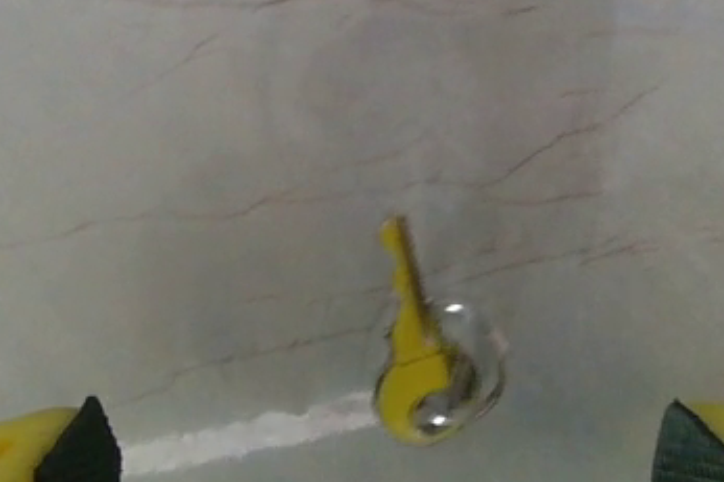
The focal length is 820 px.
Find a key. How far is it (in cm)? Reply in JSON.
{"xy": [418, 357], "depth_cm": 10.5}
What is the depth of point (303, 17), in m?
0.10
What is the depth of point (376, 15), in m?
0.10
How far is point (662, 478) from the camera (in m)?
0.09
